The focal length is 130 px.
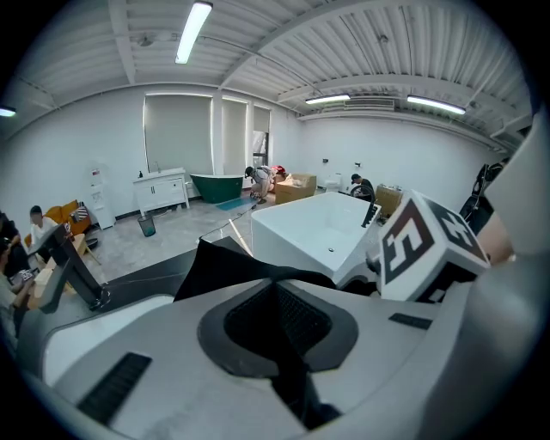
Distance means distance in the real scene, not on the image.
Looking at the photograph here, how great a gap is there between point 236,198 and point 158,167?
2.004 meters

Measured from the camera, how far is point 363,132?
3007 mm

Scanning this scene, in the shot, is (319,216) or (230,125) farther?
(230,125)

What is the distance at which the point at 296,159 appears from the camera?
4.832 m

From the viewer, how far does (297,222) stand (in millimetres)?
1290

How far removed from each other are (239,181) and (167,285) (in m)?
3.044

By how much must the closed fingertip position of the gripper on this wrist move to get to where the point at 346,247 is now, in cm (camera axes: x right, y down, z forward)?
(41.1, 12.3, 55.7)

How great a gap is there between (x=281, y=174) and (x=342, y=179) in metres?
2.142

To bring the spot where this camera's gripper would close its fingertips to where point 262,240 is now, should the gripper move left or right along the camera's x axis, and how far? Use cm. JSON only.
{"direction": "left", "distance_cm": 8.4}

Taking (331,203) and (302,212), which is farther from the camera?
(331,203)

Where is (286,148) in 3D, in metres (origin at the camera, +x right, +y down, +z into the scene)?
(0.501, -2.500, 4.374)

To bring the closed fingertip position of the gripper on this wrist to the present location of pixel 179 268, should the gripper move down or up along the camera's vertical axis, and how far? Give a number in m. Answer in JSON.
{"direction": "down", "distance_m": 0.072}

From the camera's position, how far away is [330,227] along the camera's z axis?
5.665ft

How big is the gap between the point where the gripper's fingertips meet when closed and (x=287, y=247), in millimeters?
644

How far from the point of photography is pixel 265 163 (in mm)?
4326

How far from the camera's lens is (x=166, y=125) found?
6.567 ft

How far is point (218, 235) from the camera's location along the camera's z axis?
1707mm

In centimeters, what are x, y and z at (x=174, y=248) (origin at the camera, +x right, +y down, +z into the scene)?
(-124.5, 40.3, 138.3)

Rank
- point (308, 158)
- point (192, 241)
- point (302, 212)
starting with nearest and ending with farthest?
1. point (302, 212)
2. point (192, 241)
3. point (308, 158)

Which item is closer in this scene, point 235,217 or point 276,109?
point 235,217

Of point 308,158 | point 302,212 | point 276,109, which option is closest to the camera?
point 302,212

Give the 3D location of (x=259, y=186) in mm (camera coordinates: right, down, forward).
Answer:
(-299, -703, 2970)

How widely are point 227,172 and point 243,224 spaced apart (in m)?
2.167

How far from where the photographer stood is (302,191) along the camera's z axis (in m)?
2.699

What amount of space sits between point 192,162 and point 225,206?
4.810ft

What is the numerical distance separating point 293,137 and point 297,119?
0.751 meters

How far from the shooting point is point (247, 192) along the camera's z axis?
12.457ft
